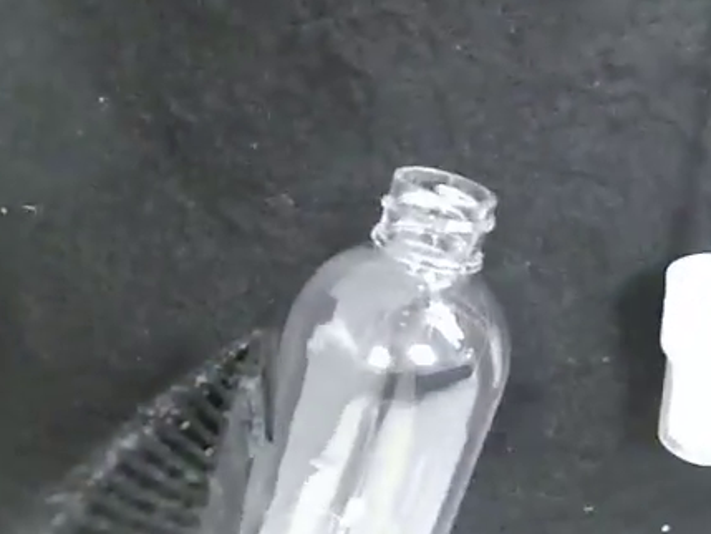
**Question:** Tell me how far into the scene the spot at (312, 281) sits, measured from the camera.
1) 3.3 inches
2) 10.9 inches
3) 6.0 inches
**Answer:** 3

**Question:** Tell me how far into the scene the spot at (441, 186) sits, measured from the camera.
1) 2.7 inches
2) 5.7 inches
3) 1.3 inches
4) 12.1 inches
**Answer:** 2

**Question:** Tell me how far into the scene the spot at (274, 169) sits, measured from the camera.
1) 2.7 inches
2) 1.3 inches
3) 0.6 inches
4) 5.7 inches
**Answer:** 4

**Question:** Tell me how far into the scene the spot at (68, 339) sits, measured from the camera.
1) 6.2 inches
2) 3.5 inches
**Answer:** 1

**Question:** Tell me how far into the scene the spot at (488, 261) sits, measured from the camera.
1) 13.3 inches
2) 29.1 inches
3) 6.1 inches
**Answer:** 3

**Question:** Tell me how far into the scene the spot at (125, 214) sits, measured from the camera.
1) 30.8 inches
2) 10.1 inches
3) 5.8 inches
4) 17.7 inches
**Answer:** 3

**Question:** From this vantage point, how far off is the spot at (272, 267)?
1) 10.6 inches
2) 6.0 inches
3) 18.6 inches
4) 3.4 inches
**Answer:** 2

